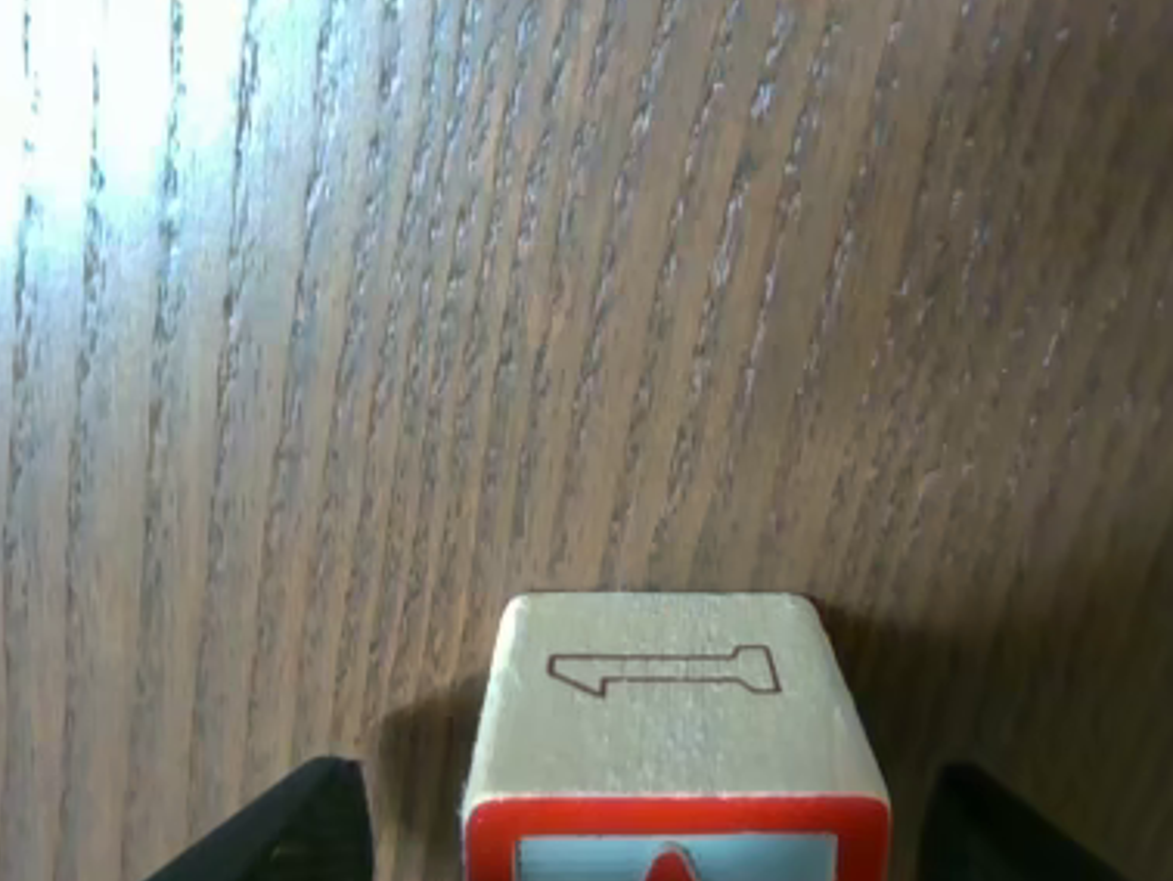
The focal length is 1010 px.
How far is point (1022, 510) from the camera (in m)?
0.097
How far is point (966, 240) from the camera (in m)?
0.089
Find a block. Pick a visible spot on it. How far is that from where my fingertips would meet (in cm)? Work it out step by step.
Where the fingertips would meet: pixel (624, 815), depth ≈ 9.5 cm
Block: pixel (678, 795), depth ≈ 7.0 cm
Ahead = object depth - fingertip depth = 7.0 - 9.5 = -2.5 cm
Right of the fingertips ≈ 0.4 cm
Down from the fingertips ≈ -1.0 cm
Total distance = √(ahead² + right² + down²) = √((-2.5)² + 0.4² + (-1.0)²) = 2.7 cm
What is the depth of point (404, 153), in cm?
8.4
